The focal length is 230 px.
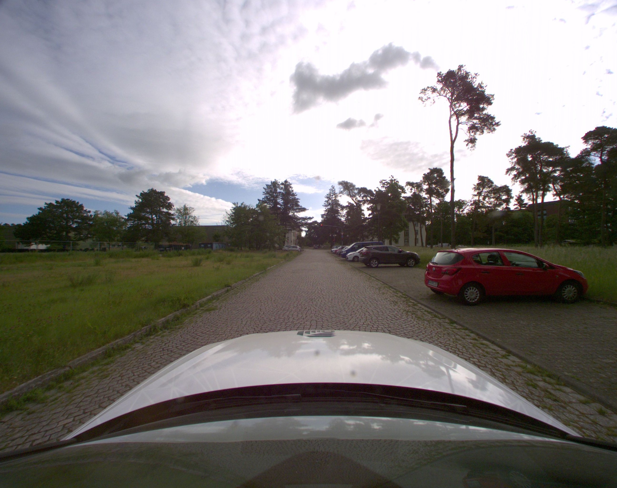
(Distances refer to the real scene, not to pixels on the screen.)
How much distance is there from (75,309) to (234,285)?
4.44 metres

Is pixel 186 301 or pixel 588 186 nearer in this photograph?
pixel 186 301

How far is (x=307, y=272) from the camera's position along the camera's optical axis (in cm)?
1347

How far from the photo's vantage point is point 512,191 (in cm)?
6218

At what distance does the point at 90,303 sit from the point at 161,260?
18.8 meters

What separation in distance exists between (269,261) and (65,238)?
286ft

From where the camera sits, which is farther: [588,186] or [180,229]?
[180,229]

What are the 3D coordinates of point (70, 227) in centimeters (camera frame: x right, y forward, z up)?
(-7357, 7020, 441)

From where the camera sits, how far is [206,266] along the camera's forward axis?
54.6ft

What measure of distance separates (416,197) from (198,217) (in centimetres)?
6869

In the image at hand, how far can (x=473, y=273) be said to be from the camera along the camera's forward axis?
6077mm

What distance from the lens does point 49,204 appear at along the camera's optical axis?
70492 millimetres

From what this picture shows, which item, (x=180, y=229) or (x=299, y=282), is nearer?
(x=299, y=282)

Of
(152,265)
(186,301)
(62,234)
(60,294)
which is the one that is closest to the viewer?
(186,301)

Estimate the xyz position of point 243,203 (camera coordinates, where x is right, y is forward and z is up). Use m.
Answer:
(-14.59, 48.48, 8.05)

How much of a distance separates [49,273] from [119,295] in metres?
10.3

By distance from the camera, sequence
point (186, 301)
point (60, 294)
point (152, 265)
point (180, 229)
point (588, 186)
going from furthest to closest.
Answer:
point (180, 229) > point (588, 186) > point (152, 265) > point (60, 294) > point (186, 301)

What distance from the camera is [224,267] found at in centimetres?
1630

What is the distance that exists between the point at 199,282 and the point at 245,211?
39.0 m

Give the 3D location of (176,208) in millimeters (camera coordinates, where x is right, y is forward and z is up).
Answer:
(-41862, 70951, 10316)

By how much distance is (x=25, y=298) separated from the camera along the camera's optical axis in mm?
6685

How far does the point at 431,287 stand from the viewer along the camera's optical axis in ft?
22.6

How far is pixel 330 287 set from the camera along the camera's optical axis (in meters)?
8.27
